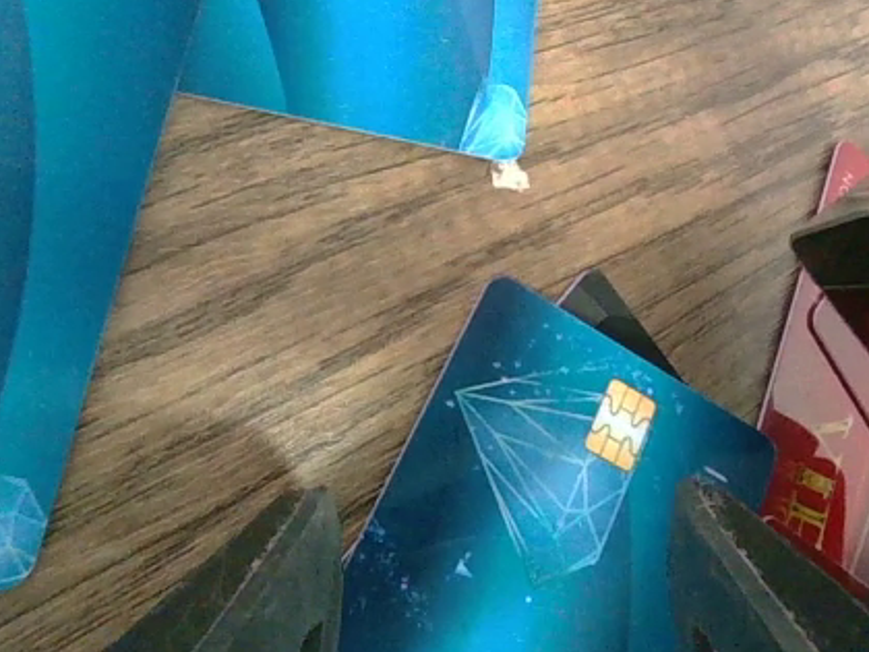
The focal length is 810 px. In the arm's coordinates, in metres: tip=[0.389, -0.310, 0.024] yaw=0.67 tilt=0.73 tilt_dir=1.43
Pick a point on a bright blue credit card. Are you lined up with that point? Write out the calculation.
Bright blue credit card: at (545, 452)
Where the gripper would land if lowered vertically: (460, 514)
Error right in the picture ≈ 0.013 m
Error up in the picture ≈ 0.006 m
Picture right, in the arm's axes = (cos(yaw), sin(yaw)) = (cos(0.67), sin(0.67)) = (0.784, 0.621)
Picture up, in the arm's axes = (-sin(yaw), cos(yaw)) = (-0.621, 0.784)
Move = error right × picture right + error up × picture up = 0.013 × (0.784, 0.621) + 0.006 × (-0.621, 0.784) = (0.006, 0.013) m
New position = tip + move = (0.389, -0.310) + (0.006, 0.013) = (0.395, -0.297) m
Length of the move = √(0.006² + 0.013²) = 0.014 m
Lined up (within 0.02 m)? 0.014 < 0.02, so yes
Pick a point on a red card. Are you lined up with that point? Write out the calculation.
Red card: at (843, 441)
Where the gripper would land if lowered vertically: (460, 514)
Error right in the picture ≈ 0.086 m
Error up in the picture ≈ -0.001 m
Picture right, in the arm's axes = (cos(yaw), sin(yaw)) = (cos(0.67), sin(0.67)) = (0.784, 0.621)
Picture up, in the arm's axes = (-sin(yaw), cos(yaw)) = (-0.621, 0.784)
Move = error right × picture right + error up × picture up = 0.086 × (0.784, 0.621) + (-0.001) × (-0.621, 0.784) = (0.068, 0.053) m
New position = tip + move = (0.389, -0.310) + (0.068, 0.053) = (0.457, -0.257) m
Length of the move = √(0.068² + 0.053²) = 0.086 m
Lined up (within 0.02 m)? 0.086 ≥ 0.02, so no
